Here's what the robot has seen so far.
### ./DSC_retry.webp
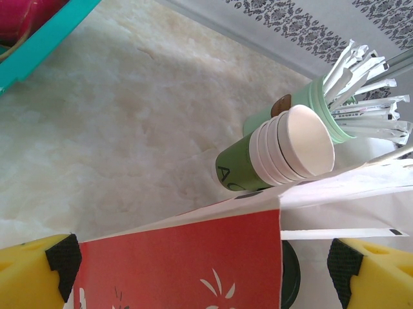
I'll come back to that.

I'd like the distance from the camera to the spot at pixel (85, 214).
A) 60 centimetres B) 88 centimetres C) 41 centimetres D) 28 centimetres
D)
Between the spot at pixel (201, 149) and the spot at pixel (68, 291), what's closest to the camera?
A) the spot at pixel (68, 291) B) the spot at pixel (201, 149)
A)
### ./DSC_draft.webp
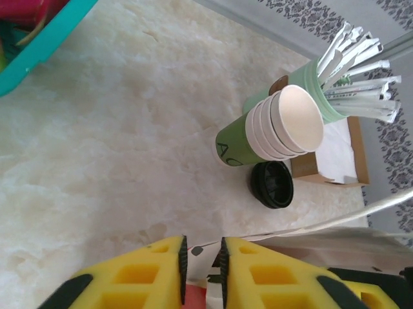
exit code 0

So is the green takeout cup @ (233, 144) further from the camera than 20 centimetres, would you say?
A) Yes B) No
A)
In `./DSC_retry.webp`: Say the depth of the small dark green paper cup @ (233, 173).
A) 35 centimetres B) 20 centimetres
A)
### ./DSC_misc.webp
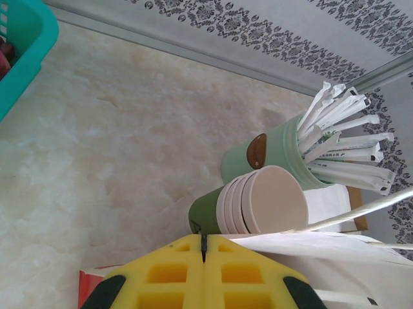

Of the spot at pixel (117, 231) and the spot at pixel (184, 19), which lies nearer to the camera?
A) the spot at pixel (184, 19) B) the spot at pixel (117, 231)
B)
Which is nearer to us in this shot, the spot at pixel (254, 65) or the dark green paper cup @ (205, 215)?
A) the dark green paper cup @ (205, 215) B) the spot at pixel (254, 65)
A)
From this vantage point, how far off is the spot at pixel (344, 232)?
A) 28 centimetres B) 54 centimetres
B)
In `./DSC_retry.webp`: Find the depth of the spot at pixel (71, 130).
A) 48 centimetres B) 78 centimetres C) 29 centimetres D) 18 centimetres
C)
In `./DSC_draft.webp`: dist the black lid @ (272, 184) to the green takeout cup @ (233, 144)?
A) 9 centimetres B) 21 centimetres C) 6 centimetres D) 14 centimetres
D)
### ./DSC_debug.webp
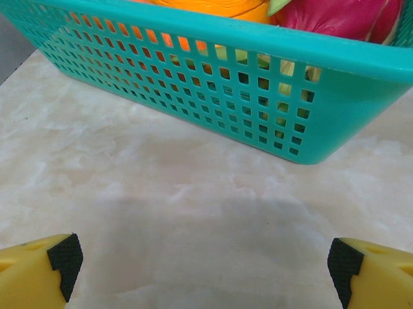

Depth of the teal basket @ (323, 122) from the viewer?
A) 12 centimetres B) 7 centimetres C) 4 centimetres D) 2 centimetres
A)
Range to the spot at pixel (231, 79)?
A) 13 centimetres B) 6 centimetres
A)
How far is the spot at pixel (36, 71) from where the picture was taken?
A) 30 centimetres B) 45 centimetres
A)
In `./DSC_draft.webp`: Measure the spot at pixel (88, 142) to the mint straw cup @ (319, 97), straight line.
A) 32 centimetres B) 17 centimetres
A)
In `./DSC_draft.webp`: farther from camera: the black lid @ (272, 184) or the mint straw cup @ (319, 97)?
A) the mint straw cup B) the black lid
B)
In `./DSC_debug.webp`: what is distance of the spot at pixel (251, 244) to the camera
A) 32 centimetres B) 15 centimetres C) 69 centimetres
B)
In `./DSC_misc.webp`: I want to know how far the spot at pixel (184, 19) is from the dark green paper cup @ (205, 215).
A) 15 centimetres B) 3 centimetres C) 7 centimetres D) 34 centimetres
D)
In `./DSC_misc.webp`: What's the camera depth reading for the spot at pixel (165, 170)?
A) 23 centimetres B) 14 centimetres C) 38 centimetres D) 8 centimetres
C)
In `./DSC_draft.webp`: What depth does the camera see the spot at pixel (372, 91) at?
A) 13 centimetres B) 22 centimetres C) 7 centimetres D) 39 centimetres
D)
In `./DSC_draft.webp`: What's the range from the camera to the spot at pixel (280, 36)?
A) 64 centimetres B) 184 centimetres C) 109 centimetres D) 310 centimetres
A)
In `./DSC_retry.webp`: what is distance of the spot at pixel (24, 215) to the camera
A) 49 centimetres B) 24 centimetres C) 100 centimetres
B)
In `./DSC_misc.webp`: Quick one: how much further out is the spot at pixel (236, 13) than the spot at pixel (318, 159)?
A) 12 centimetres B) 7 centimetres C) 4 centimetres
B)
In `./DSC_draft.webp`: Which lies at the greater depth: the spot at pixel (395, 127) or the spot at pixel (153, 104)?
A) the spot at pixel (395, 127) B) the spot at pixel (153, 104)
A)
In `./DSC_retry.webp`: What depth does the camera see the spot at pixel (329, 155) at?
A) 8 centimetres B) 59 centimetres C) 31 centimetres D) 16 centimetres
C)
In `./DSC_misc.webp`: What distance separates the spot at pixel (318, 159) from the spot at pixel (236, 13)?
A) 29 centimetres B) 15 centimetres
A)
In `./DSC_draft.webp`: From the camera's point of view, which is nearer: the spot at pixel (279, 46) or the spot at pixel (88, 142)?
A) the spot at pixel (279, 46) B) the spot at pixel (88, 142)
B)
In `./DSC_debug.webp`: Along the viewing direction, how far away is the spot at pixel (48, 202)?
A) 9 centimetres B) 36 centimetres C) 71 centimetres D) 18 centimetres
D)
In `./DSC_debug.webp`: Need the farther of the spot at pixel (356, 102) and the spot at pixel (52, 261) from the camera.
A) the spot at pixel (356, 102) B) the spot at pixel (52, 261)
A)
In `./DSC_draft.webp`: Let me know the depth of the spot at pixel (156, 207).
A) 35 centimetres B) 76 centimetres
A)
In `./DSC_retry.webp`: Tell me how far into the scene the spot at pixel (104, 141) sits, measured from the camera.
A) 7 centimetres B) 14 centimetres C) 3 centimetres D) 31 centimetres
D)
